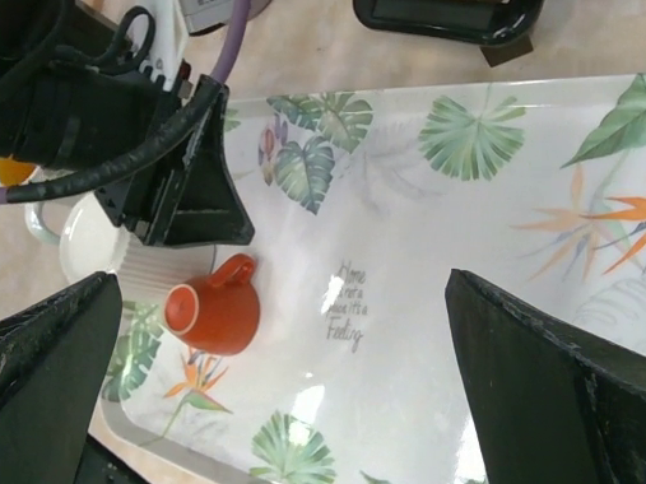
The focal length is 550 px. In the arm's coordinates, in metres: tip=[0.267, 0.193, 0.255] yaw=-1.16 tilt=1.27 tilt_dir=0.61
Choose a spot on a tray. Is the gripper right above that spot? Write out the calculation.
Tray: at (542, 185)
Spot straight below the gripper: (492, 348)
Gap right in the picture ≈ 0.042 m
Gap up in the picture ≈ 0.097 m
Picture right, in the arm's axes = (cos(yaw), sin(yaw)) = (cos(-1.16), sin(-1.16)) = (0.399, -0.917)
Picture up, in the arm's axes = (-sin(yaw), cos(yaw)) = (0.917, 0.399)
Move = gap right × picture right + gap up × picture up = 0.042 × (0.399, -0.917) + 0.097 × (0.917, 0.399) = (0.106, 0.000) m
Target = tip + move = (0.267, 0.193) + (0.106, 0.000) = (0.373, 0.193) m
Distance to move = √(0.106² + 0.000²) = 0.106 m
Lined up (within 0.02 m)? 0.106 ≥ 0.02, so no
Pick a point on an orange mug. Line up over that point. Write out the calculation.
Orange mug: at (212, 303)
Spot straight below the gripper: (492, 348)
Gap right in the picture ≈ -0.186 m
Gap up in the picture ≈ 0.036 m
Picture right, in the arm's axes = (cos(yaw), sin(yaw)) = (cos(-1.16), sin(-1.16)) = (0.399, -0.917)
Picture up, in the arm's axes = (-sin(yaw), cos(yaw)) = (0.917, 0.399)
Move = gap right × picture right + gap up × picture up = -0.186 × (0.399, -0.917) + 0.036 × (0.917, 0.399) = (-0.041, 0.185) m
Target = tip + move = (0.267, 0.193) + (-0.041, 0.185) = (0.226, 0.378) m
Distance to move = √((-0.041)² + 0.185²) = 0.189 m
Lined up before the move (within 0.02 m)? 0.189 ≥ 0.02, so no
